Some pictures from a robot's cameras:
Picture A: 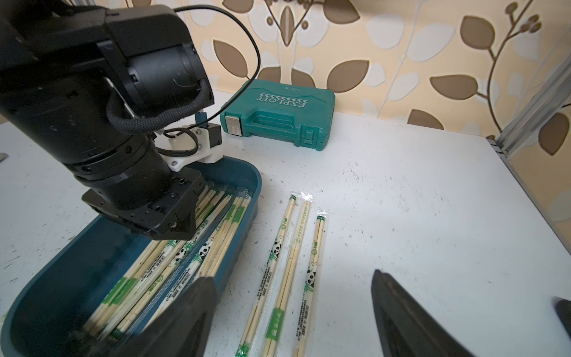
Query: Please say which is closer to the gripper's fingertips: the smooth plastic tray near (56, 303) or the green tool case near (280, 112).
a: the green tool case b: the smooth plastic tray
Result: b
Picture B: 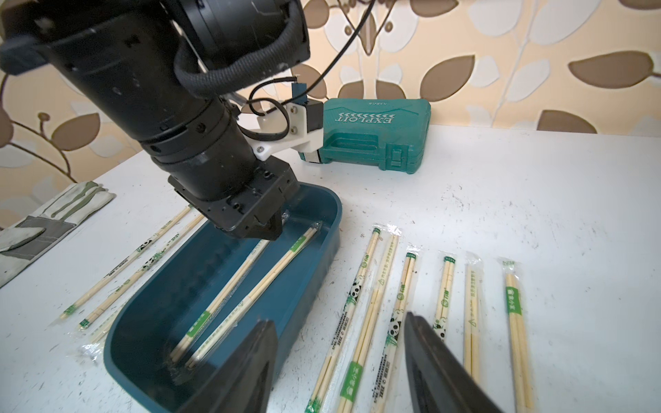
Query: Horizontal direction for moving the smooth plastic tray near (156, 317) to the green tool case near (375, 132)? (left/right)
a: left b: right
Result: b
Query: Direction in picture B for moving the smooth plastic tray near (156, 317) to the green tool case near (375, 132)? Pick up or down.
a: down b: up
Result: b
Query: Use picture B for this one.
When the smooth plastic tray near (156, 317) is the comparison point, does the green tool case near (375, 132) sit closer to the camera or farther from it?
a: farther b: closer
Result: a
